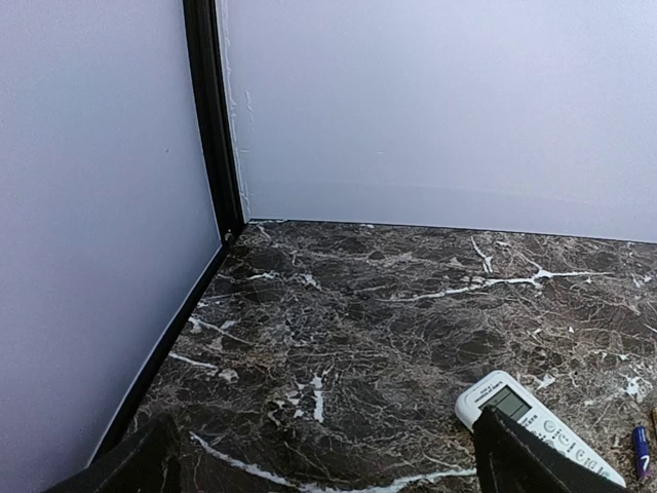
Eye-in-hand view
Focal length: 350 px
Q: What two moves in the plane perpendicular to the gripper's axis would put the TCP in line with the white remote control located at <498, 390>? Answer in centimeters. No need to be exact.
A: Right by 12 cm, then down by 8 cm.
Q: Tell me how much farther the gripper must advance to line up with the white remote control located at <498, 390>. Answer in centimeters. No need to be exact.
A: ~8 cm.
